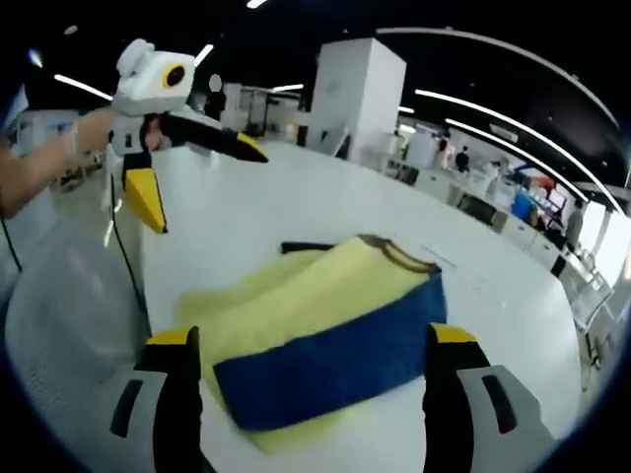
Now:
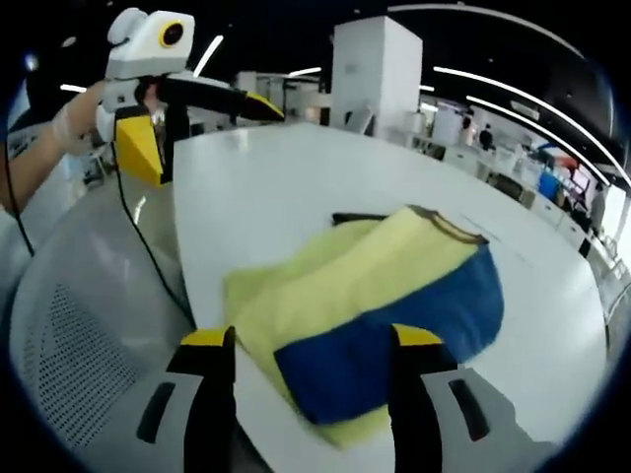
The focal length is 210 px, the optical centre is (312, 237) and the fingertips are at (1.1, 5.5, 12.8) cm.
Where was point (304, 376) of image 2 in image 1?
[238, 389]
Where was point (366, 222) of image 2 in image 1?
[313, 252]
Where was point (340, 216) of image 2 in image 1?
[289, 245]
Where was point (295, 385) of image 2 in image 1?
[230, 397]
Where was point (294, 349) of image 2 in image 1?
[232, 365]
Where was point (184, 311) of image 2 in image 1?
[145, 324]
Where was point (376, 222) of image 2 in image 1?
[322, 252]
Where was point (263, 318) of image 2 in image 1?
[206, 336]
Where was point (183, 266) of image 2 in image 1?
[145, 283]
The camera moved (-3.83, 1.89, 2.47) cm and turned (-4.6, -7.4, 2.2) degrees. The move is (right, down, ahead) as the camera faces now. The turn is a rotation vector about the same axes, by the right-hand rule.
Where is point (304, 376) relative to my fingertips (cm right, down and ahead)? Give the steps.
Match in image 1: (238, 389)
Lens distortion: too large to triangulate
Estimated depth ≈ 15.0 cm
Right of the camera ≈ -0.7 cm
Down from the camera ≈ 11.9 cm
From the fingertips = (right, down, depth) - fingertips = (-0.7, 11.9, 15.0) - (1.1, 5.5, 12.8) = (-1.8, 6.4, 2.2) cm
Between the fingers? no
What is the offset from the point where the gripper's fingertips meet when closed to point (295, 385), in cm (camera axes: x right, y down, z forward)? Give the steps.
Match in image 1: (230, 397)
Lens distortion: too large to triangulate
Estimated depth ≈ 14.4 cm
Right of the camera ≈ -1.4 cm
Down from the camera ≈ 12.5 cm
From the fingertips = (right, down, depth) - fingertips = (-1.4, 12.5, 14.4) - (1.1, 5.5, 12.8) = (-2.5, 7.0, 1.6) cm
Between the fingers? no
